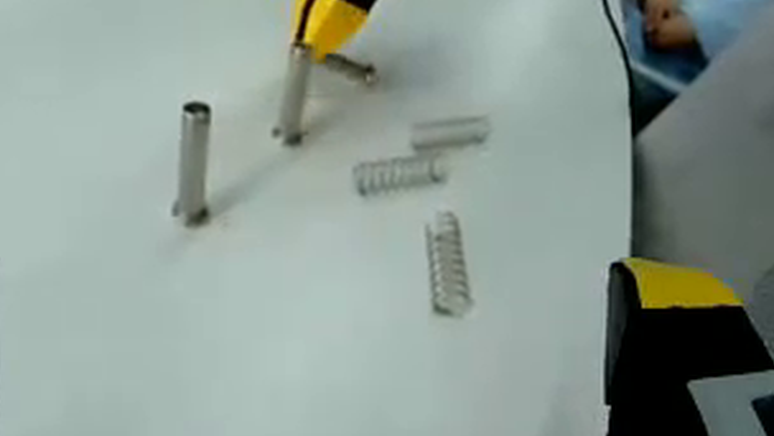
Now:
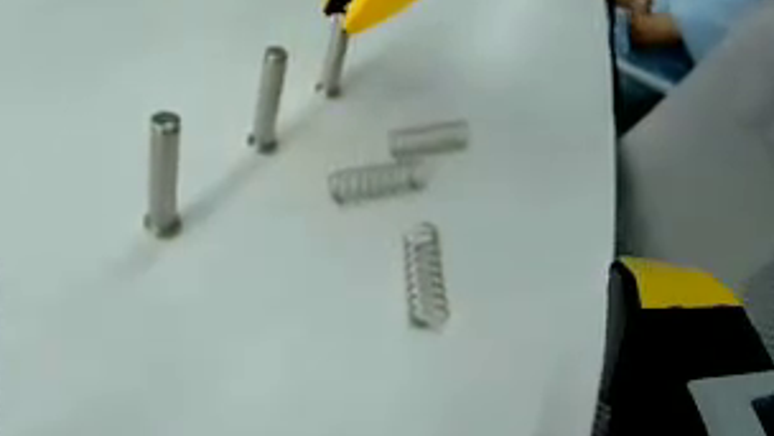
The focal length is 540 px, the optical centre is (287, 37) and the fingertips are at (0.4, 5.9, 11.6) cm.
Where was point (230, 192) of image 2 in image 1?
[255, 184]
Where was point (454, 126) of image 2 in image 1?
[475, 120]
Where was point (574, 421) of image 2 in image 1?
[590, 412]
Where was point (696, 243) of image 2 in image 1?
[710, 239]
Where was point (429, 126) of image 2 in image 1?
[450, 120]
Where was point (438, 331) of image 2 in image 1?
[460, 319]
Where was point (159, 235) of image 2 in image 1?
[186, 223]
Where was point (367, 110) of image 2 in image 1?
[392, 104]
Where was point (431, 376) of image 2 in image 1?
[452, 363]
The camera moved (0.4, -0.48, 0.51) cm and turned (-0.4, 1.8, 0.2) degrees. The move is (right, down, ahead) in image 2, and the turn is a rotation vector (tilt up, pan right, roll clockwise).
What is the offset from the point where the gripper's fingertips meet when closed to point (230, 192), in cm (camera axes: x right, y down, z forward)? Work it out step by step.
In image 1: (255, 184)
Lens distortion: too large to triangulate
Depth ≈ 25.4 cm
Right of the camera ≈ -2.8 cm
Down from the camera ≈ 7.6 cm
From the fingertips = (right, down, depth) - fingertips = (-2.8, 7.6, 25.4) - (0.4, 5.9, 11.6) = (-3.2, 1.7, 13.8) cm
Between the fingers? no
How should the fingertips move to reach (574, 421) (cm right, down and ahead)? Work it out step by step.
In image 1: (590, 412)
Lens distortion: too large to triangulate
Depth ≈ 14.7 cm
Right of the camera ≈ 11.1 cm
Down from the camera ≈ 15.0 cm
From the fingertips = (right, down, depth) - fingertips = (11.1, 15.0, 14.7) - (0.4, 5.9, 11.6) = (10.7, 9.1, 3.1) cm
Between the fingers? no
